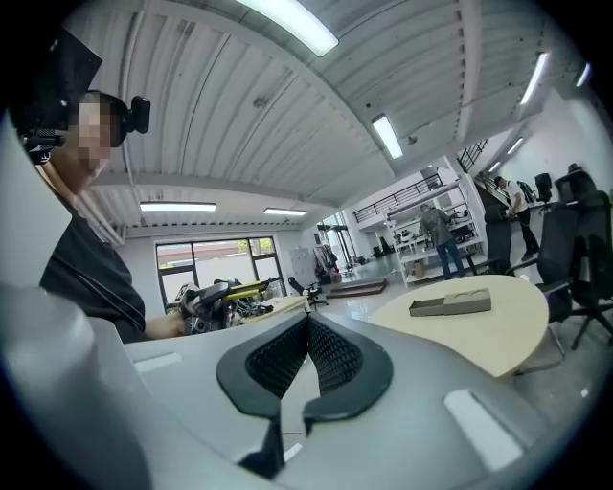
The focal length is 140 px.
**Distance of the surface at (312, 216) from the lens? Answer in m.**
5.26

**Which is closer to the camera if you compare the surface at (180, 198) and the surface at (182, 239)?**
surface at (180, 198)

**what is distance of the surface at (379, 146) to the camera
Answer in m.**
2.08

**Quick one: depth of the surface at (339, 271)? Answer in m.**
5.56

